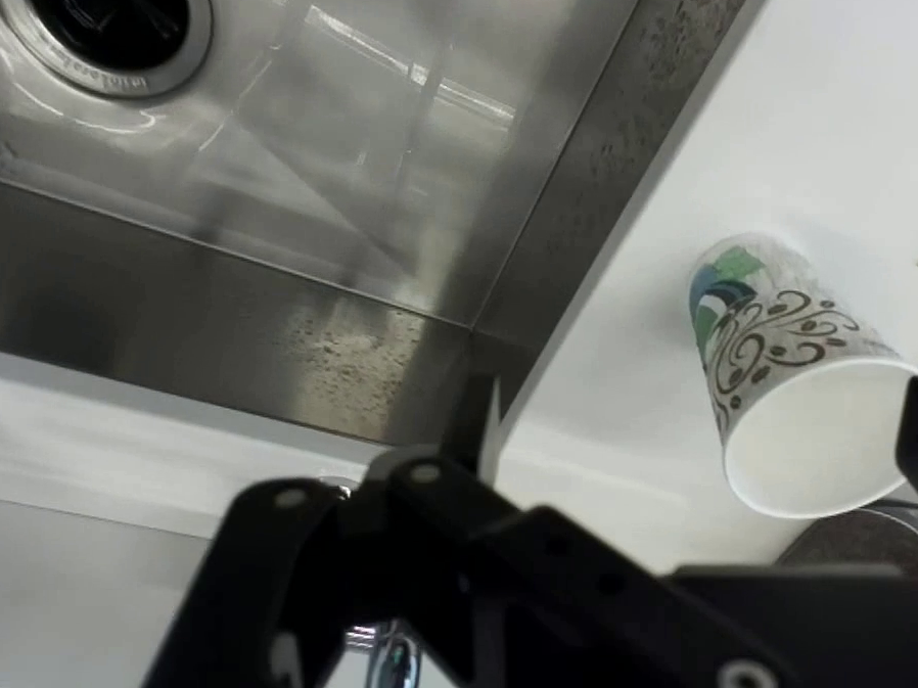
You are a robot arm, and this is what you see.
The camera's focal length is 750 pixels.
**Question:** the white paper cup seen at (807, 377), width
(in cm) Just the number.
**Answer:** 7.1

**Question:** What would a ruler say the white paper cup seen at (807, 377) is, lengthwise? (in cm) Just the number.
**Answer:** 12.1

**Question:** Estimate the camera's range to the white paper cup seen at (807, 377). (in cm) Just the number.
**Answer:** 26.9

